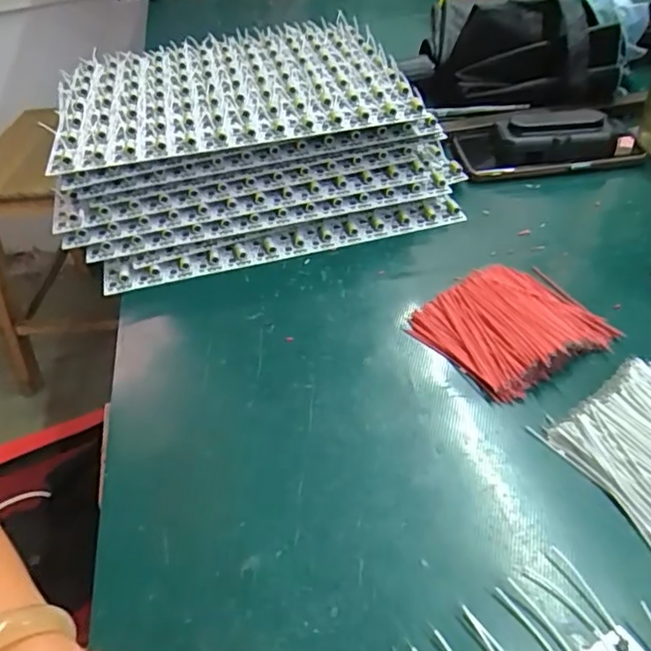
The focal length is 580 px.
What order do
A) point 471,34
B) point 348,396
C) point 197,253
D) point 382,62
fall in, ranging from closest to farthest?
point 348,396 < point 197,253 < point 382,62 < point 471,34

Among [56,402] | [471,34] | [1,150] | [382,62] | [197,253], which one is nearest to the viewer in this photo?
[197,253]

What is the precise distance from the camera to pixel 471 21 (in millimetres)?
558

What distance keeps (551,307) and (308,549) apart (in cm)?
21.3

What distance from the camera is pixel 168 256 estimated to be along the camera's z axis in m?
0.44

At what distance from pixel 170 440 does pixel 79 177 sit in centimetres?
21.7

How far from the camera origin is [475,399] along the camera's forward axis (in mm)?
342

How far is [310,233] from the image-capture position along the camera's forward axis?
0.46 meters

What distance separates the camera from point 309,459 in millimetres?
318

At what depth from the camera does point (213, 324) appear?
40.2cm

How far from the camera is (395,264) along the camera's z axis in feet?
1.44

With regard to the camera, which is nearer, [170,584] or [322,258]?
[170,584]

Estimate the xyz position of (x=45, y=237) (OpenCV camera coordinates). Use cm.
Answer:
(-76.4, -24.1, 157.8)

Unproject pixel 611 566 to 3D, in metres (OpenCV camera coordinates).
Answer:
(0.132, 0.111, 0.268)

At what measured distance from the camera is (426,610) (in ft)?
0.85

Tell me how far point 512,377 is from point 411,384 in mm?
60

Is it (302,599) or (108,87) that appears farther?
(108,87)

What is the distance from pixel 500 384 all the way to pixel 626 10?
0.46m

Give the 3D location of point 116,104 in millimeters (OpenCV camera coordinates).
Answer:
(-180, -191, 493)

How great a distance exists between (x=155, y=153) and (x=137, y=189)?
0.102 ft

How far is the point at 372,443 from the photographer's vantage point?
322 millimetres

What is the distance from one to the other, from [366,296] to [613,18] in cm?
40.3

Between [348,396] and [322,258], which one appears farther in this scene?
[322,258]
